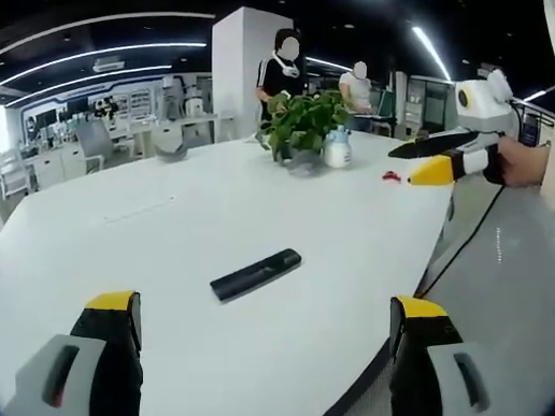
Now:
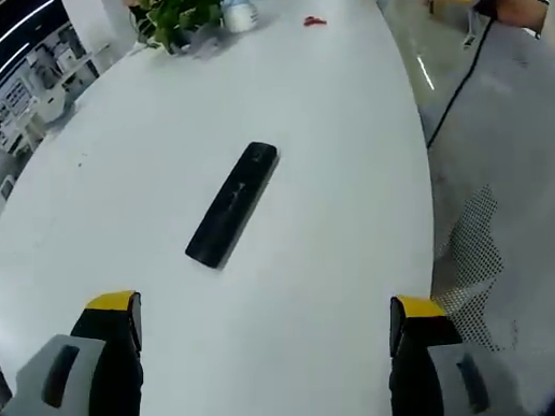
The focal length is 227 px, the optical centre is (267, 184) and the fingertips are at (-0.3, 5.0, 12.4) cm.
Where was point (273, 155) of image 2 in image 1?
[297, 262]
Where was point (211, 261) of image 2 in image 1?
[221, 296]
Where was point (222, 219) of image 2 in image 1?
[242, 279]
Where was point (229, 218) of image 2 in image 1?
[248, 281]
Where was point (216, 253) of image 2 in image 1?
[227, 294]
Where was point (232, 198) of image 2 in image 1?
[257, 272]
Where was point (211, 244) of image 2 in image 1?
[227, 288]
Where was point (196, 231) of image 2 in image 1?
[224, 276]
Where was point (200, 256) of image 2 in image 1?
[217, 290]
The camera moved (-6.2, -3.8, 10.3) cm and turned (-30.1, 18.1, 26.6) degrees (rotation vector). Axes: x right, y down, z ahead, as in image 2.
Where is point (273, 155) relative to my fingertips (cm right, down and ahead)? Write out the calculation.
Same point in image 1: (297, 262)
Lens distortion: too large to triangulate
Depth ≈ 26.2 cm
Right of the camera = (x − centre x) × depth / focal length = (273 − 267) × 26.2 / 227 = 0.7 cm
Down from the camera = (y − centre y) × depth / focal length = (155 − 184) × 26.2 / 227 = -3.3 cm
From the fingertips = (right, down, depth) − fingertips = (0.7, -3.3, 26.2) − (-0.3, 5.0, 12.4) = (1.0, -8.3, 13.8) cm
Would the fingertips close on that exact spot? no
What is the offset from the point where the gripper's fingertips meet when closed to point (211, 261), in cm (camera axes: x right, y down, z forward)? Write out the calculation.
Same point in image 1: (221, 296)
Lens distortion: too large to triangulate
Depth ≈ 20.1 cm
Right of the camera ≈ -5.3 cm
Down from the camera ≈ 7.3 cm
From the fingertips = (right, down, depth) − fingertips = (-5.3, 7.3, 20.1) − (-0.3, 5.0, 12.4) = (-5.0, 2.3, 7.7) cm
Would the fingertips close on that exact spot? no
